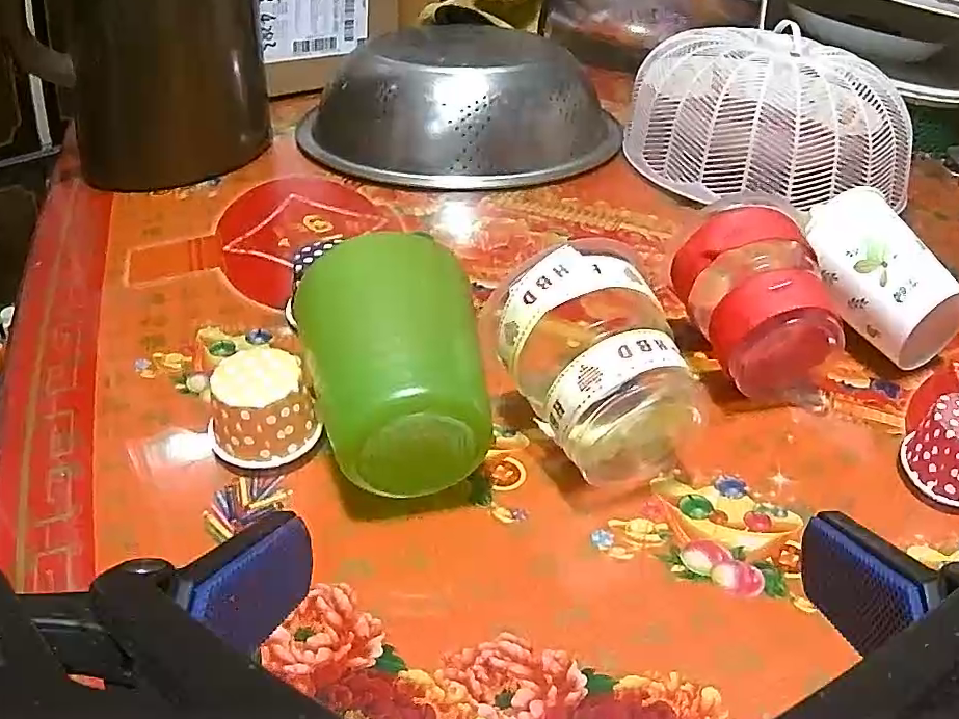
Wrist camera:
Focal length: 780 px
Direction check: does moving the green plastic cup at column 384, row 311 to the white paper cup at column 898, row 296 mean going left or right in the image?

right

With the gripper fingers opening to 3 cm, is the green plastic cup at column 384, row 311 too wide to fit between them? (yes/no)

yes

